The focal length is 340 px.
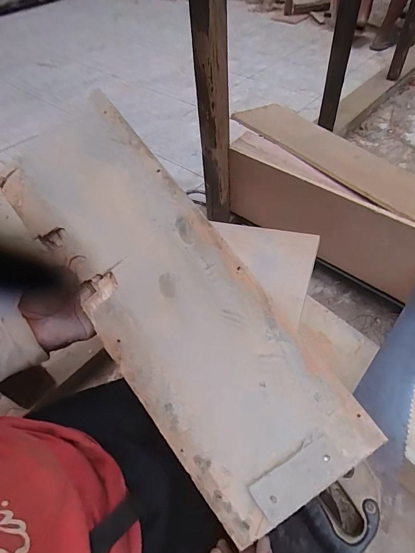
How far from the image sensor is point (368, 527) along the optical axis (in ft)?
1.469

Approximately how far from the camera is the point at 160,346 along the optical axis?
1.374 ft

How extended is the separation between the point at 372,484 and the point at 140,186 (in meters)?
0.536

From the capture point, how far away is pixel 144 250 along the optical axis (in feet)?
1.460

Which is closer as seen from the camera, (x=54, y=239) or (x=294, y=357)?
(x=294, y=357)

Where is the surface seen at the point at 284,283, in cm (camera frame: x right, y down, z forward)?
(15.0, 1.4, 64.7)

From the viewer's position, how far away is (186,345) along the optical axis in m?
0.414

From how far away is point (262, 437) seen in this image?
37.8cm

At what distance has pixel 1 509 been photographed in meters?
0.263

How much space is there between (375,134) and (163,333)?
4.337ft

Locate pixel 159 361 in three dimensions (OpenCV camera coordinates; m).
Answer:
(-0.057, 0.102, 0.416)

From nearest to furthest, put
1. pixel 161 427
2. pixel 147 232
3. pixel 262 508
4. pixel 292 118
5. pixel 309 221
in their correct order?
pixel 262 508 < pixel 161 427 < pixel 147 232 < pixel 309 221 < pixel 292 118

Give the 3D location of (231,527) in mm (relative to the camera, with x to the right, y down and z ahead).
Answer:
(27, 276, 372)

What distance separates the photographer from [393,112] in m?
1.414

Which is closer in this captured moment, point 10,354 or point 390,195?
point 10,354

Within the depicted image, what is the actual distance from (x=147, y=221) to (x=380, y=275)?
1.830ft

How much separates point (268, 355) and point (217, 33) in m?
0.584

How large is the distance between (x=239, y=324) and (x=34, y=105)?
1.592 metres

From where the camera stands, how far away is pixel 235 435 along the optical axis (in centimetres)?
38.6

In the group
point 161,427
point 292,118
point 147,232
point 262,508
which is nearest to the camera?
point 262,508

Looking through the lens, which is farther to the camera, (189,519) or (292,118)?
(292,118)

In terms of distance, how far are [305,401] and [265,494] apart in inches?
4.16

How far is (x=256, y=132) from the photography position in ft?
3.319
